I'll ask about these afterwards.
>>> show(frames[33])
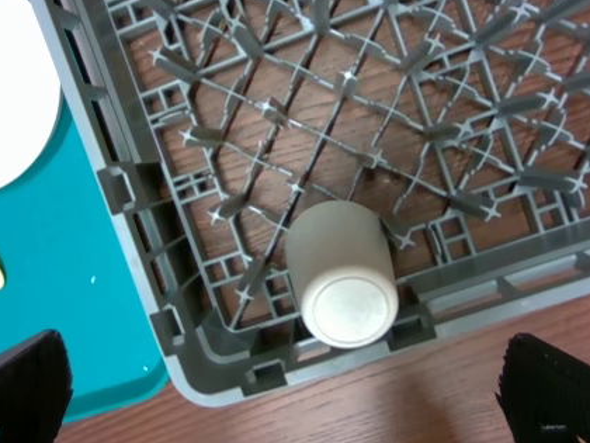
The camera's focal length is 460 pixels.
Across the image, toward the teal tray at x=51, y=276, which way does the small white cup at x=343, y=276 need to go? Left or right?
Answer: Left
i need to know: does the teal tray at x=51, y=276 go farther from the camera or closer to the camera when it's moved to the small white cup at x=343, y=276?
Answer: Closer
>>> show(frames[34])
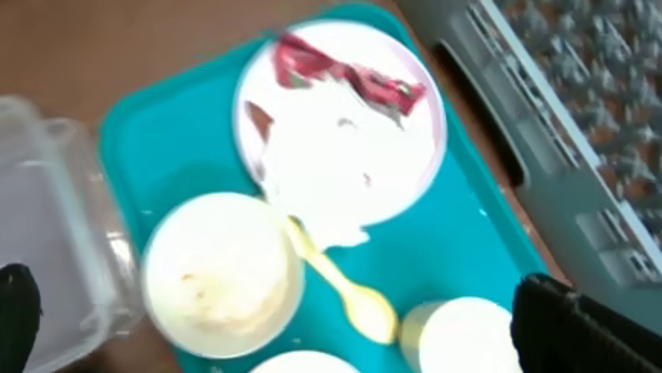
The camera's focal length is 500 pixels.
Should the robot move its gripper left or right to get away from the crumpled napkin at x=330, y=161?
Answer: Left
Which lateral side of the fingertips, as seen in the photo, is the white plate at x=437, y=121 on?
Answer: Right
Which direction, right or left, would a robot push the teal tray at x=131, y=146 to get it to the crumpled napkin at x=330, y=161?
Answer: Right
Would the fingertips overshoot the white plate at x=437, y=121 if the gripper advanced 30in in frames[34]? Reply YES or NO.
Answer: YES
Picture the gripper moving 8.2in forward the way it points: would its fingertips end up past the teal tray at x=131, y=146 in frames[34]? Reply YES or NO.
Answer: NO
